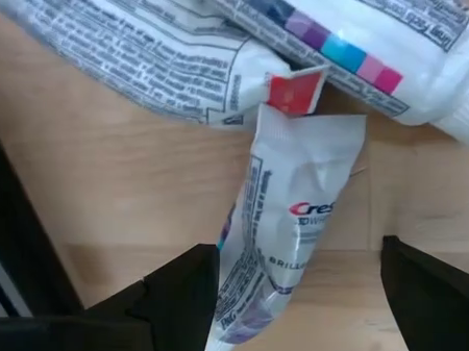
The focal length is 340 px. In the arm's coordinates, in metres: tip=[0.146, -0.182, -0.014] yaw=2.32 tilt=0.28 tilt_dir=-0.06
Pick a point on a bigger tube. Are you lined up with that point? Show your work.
Bigger tube: at (390, 52)
Where the gripper would land: (299, 249)
Offset right in the picture ≈ 0.016 m
Offset up in the picture ≈ 0.063 m
Picture right, in the arm's axes = (cos(yaw), sin(yaw)) = (cos(2.32), sin(2.32)) = (-0.681, 0.732)
Picture up, in the arm's axes = (-sin(yaw), cos(yaw)) = (-0.732, -0.681)
Move = offset right × picture right + offset up × picture up = 0.016 × (-0.681, 0.732) + 0.063 × (-0.732, -0.681) = (-0.057, -0.031) m
Goal = tip + move = (0.146, -0.182) + (-0.057, -0.031) = (0.089, -0.213) m
Distance to move = √((-0.057)² + (-0.031)²) = 0.065 m
Lined up (within 0.02 m)? 0.065 ≥ 0.02, so no
